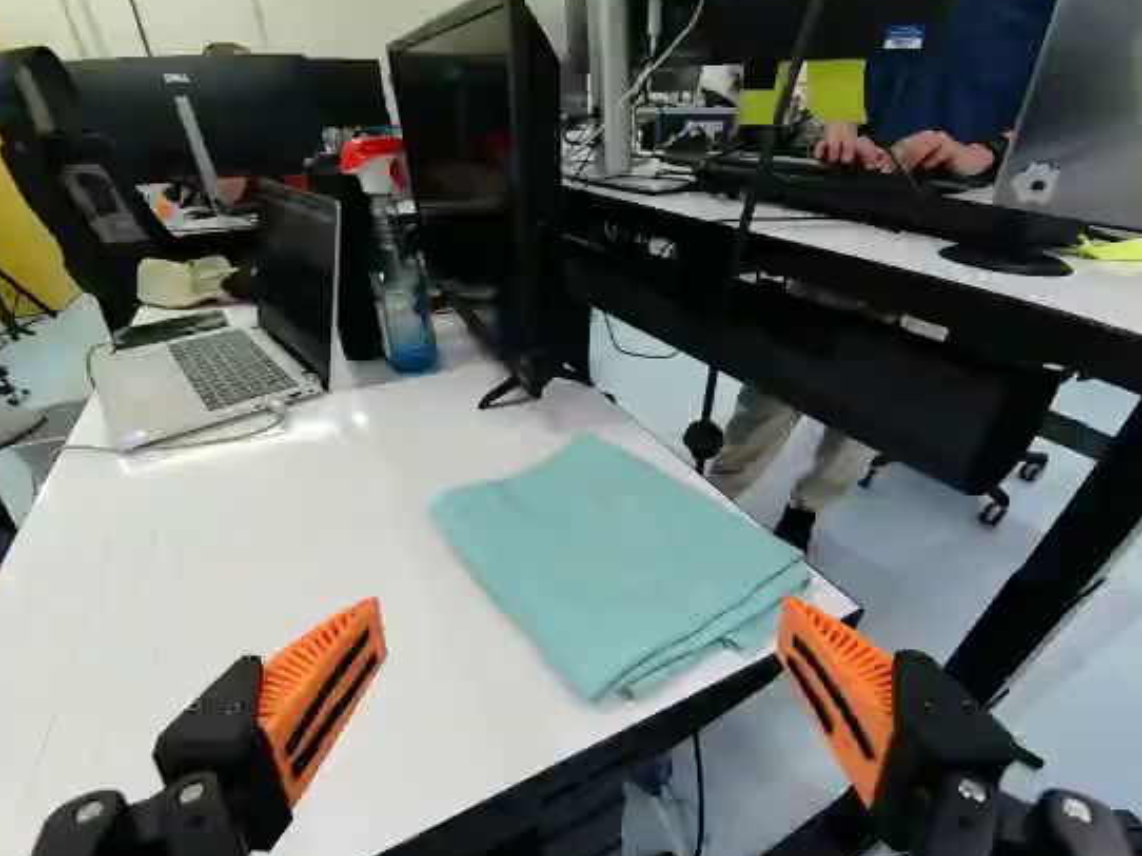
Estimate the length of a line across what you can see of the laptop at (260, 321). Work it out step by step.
Real span ≈ 31.8 cm
Edge pixels: (145, 446), (339, 236)
Span in pixels = √((339 − 145)² + (446 − 236)²) = 286 px
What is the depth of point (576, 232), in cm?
81.8
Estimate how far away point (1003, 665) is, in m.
0.542
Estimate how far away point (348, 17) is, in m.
5.507
